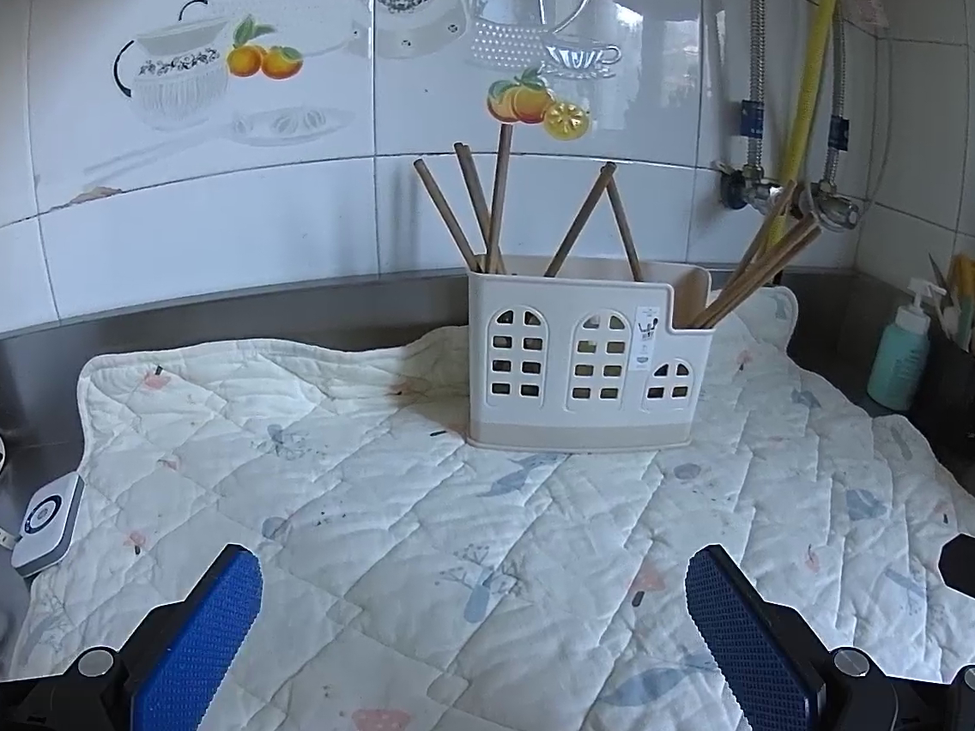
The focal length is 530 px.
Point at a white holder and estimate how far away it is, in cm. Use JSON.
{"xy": [580, 359], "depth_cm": 38.3}
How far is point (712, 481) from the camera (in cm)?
37.9
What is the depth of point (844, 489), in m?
0.36
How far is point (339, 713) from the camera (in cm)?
21.7
